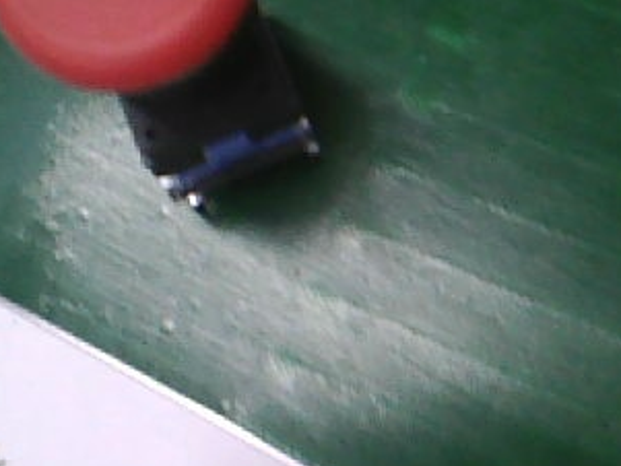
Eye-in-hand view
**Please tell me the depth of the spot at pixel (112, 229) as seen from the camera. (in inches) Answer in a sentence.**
Its depth is about 8.1 inches.

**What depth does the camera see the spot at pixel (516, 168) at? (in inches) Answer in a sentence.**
It's roughly 7.8 inches from the lens.

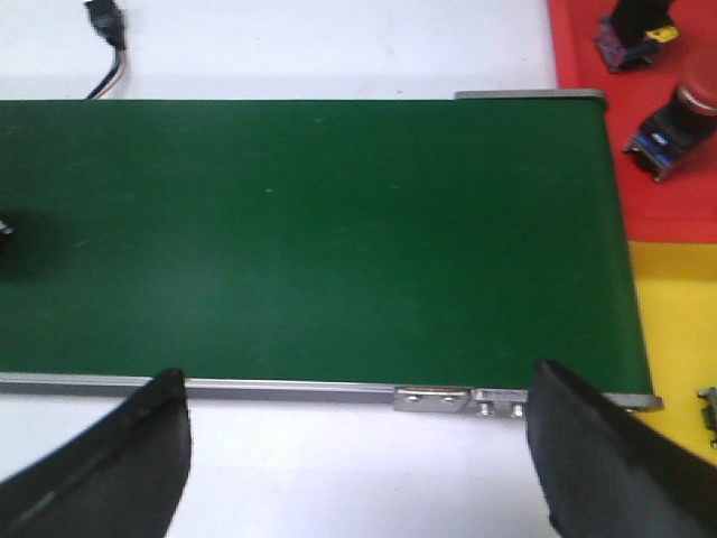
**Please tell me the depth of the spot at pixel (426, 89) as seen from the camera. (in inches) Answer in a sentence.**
Its depth is about 15.0 inches.

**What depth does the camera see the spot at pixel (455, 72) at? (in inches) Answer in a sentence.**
It's roughly 15.1 inches from the lens.

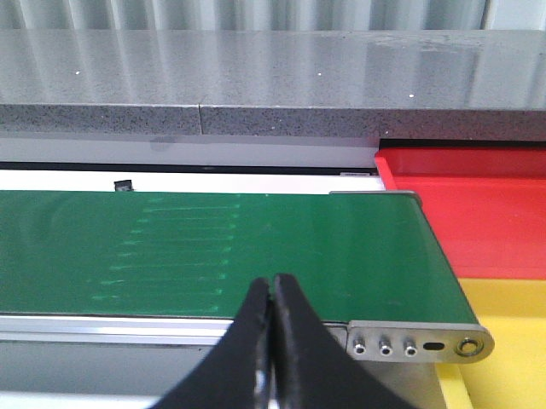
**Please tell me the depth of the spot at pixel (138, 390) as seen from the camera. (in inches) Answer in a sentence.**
Its depth is about 11.0 inches.

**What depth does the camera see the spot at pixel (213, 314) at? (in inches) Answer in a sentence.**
It's roughly 9.7 inches from the lens.

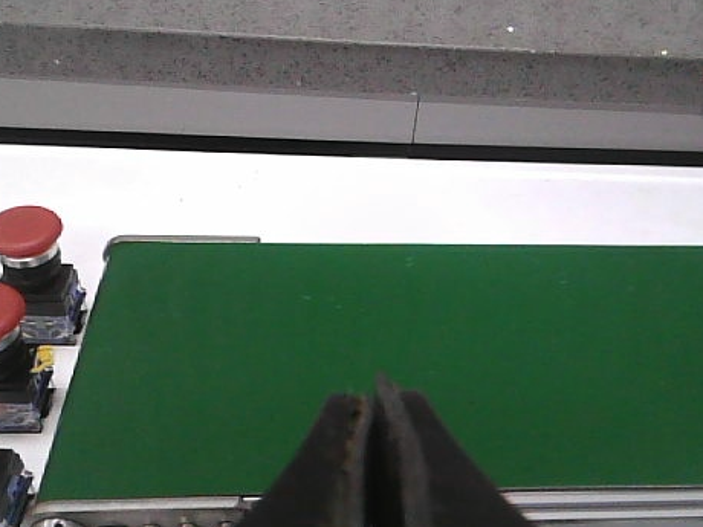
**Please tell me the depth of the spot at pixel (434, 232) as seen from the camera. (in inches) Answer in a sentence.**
Its depth is about 20.5 inches.

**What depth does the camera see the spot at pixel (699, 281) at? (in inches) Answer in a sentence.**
It's roughly 15.4 inches from the lens.

